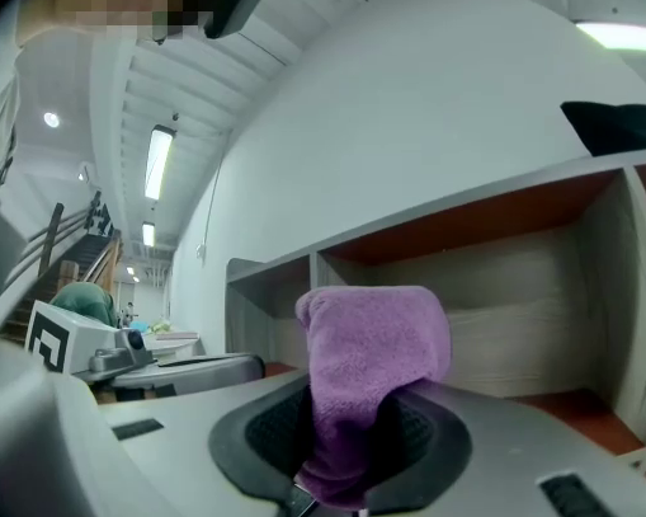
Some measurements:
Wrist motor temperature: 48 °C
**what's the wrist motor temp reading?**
48 °C

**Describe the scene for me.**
A gripper with dark fingertips is holding a fuzzy purple cloth in front of an open shelf unit with reddish-brown surfaces. To the left there's a staircase with railings, a white box with a black square marker, and other equipment. The room has white walls and a white ceiling with bright lights.

**Work out how far the purple cloth at pixel (373, 341) is from the camera's viewpoint. [centimeters]**
7.5 cm

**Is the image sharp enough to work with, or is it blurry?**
It's a bit soft overall, but the main objects are still easy to make out.

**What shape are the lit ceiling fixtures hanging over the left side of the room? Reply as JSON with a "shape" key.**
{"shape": "long rectangle"}

